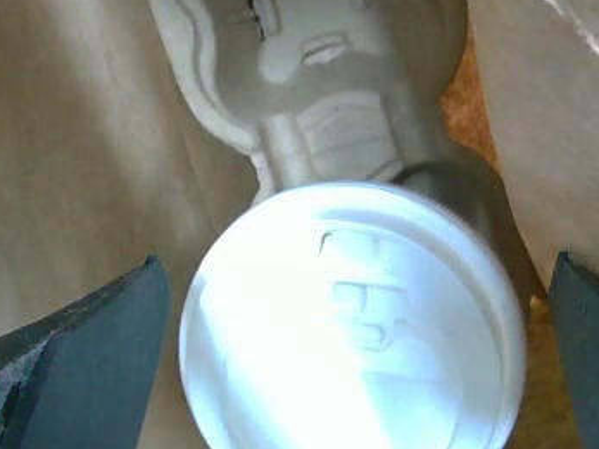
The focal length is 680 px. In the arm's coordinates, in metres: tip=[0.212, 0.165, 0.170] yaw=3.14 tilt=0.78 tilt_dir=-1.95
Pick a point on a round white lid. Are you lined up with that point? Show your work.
Round white lid: pixel (354, 330)
Spot straight below the gripper: (356, 281)
Error right in the picture ≈ -0.002 m
Error up in the picture ≈ -0.009 m
Picture right, in the arm's axes = (cos(yaw), sin(yaw)) = (cos(3.14), sin(3.14)) = (-1.000, 0.002)
Picture up, in the arm's axes = (-sin(yaw), cos(yaw)) = (-0.002, -1.000)
Move = error right × picture right + error up × picture up = -0.002 × (-1.000, 0.002) + (-0.009) × (-0.002, -1.000) = (0.002, 0.009) m
Goal = tip + move = (0.212, 0.165) + (0.002, 0.009) = (0.214, 0.174) m
Length of the move = √(0.002² + 0.009²) = 0.009 m
Lined up (within 0.02 m)? 0.009 < 0.02, so yes
